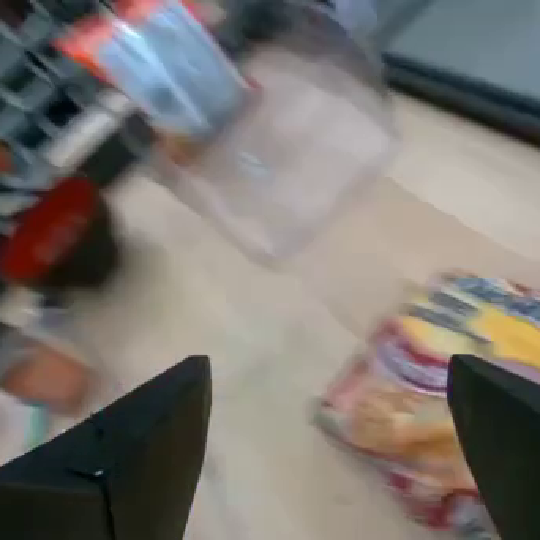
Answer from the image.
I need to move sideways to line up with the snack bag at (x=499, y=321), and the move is 8cm right.
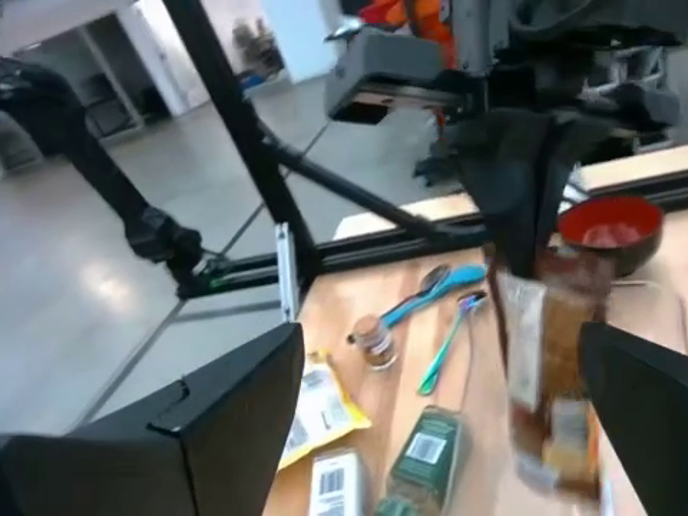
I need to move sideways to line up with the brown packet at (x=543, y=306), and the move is 5cm right.
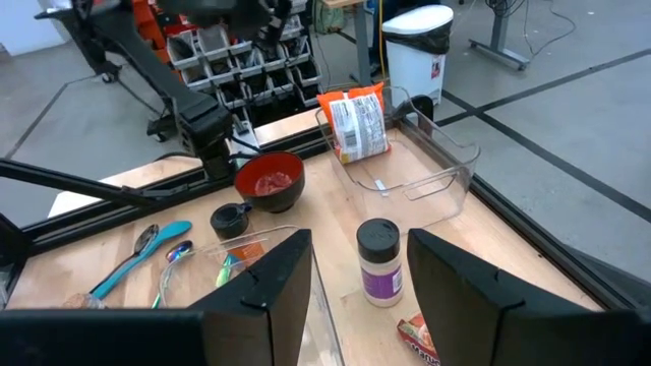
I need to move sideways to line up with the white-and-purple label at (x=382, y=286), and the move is 5cm right.
